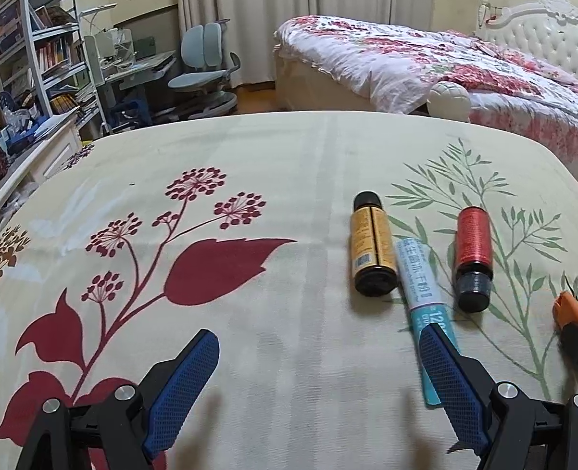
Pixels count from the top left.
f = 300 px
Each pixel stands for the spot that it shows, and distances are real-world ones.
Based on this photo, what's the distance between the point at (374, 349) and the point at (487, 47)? Estimated: 218.4 cm.
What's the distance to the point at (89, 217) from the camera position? 24.2 cm.
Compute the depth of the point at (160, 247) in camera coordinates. Looks like 19.8 cm.
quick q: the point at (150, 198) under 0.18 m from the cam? No
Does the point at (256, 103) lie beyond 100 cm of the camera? Yes
